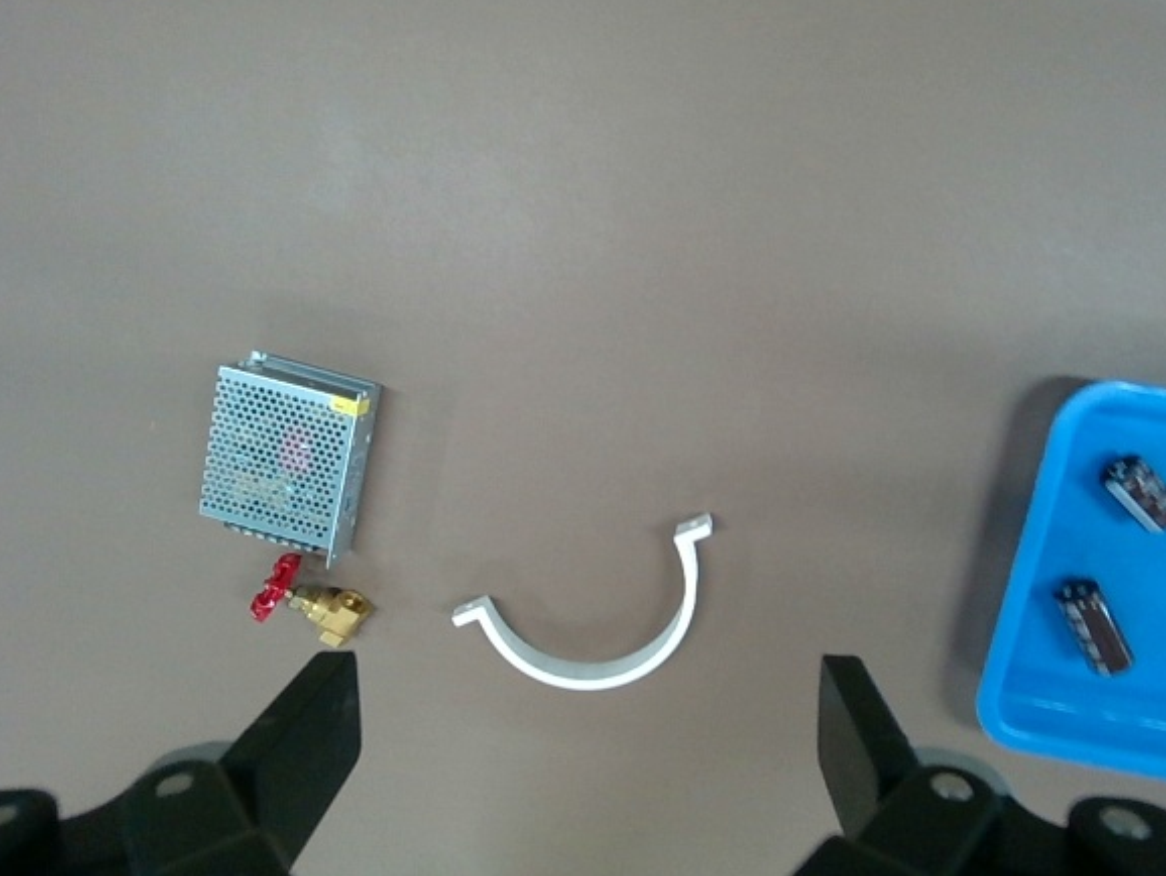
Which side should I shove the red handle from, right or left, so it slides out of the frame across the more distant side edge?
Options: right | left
left
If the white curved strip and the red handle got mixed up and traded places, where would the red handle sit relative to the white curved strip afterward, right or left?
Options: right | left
right
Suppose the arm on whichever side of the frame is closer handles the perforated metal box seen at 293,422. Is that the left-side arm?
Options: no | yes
yes
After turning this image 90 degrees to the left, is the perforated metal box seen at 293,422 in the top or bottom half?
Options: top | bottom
bottom
